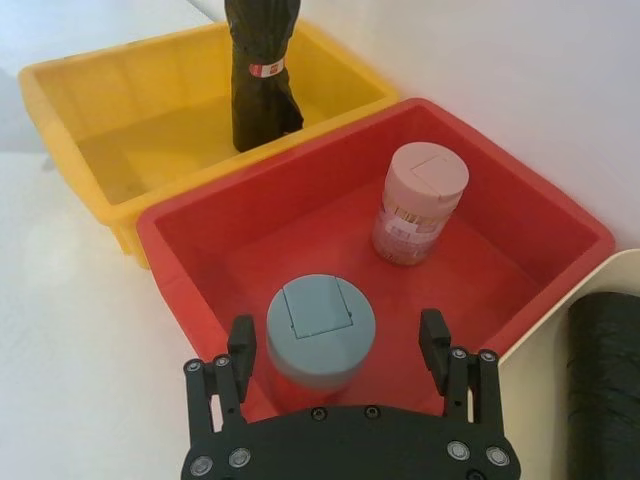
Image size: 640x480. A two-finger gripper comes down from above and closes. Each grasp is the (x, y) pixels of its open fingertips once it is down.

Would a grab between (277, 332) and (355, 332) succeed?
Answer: No

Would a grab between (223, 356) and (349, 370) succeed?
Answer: No

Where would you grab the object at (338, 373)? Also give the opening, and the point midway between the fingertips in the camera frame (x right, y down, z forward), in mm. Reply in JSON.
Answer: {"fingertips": [[248, 333], [386, 358]], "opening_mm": 71, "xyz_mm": [-2, 54, 198]}

